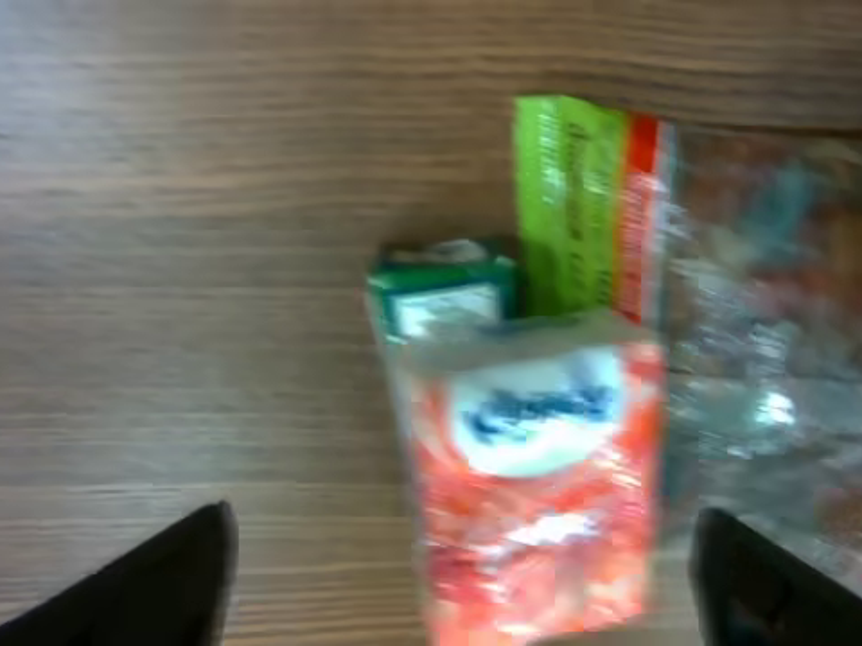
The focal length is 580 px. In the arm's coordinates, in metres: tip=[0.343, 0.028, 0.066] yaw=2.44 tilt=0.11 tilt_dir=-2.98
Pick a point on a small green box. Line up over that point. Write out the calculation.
Small green box: at (440, 286)
Where the gripper would land: (455, 463)
Offset right in the image ≈ -0.001 m
Offset up in the image ≈ 0.028 m
Image right, in the arm's axes = (cos(yaw), sin(yaw)) = (cos(2.44), sin(2.44)) = (-0.764, 0.645)
Image up, in the arm's axes = (-sin(yaw), cos(yaw)) = (-0.645, -0.764)
Move = offset right × image right + offset up × image up = -0.001 × (-0.764, 0.645) + 0.028 × (-0.645, -0.764) = (-0.017, -0.022) m
Target = tip + move = (0.343, 0.028) + (-0.017, -0.022) = (0.326, 0.006) m
Length of the move = √((-0.017)² + (-0.022)²) = 0.028 m
Lined up before the move (within 0.02 m)? 0.028 ≥ 0.02, so no
